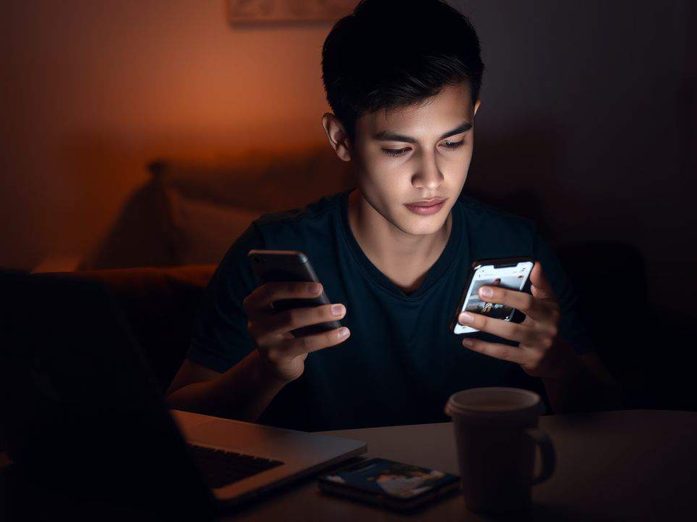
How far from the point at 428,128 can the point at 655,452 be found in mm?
665

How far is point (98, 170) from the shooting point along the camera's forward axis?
2513mm

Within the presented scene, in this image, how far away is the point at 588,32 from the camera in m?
2.47

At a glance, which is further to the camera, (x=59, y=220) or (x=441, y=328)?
(x=59, y=220)

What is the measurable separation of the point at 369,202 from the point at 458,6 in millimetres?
1229

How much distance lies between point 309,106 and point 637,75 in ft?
3.69

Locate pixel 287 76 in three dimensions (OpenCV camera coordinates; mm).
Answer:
(-204, -615, 2459)

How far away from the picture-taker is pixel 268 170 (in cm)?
222

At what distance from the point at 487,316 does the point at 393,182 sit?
34 centimetres

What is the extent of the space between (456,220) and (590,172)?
3.78 ft

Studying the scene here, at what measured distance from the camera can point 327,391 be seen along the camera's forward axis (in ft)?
4.91

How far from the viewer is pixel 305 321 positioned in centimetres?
107

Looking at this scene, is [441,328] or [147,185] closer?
[441,328]

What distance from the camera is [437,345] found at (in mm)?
1502

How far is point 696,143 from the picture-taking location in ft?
8.23

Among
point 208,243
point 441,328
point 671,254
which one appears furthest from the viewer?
point 671,254

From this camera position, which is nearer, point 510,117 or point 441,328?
point 441,328

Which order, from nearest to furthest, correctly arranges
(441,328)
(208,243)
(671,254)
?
(441,328) < (208,243) < (671,254)

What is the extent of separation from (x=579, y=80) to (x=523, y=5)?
319 millimetres

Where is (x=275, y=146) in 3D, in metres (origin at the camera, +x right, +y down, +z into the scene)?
(-0.24, -0.37, 2.40)

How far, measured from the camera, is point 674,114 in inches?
98.7

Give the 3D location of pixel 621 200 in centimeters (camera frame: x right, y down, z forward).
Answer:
(95, -21, 254)

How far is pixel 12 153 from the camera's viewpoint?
251 centimetres
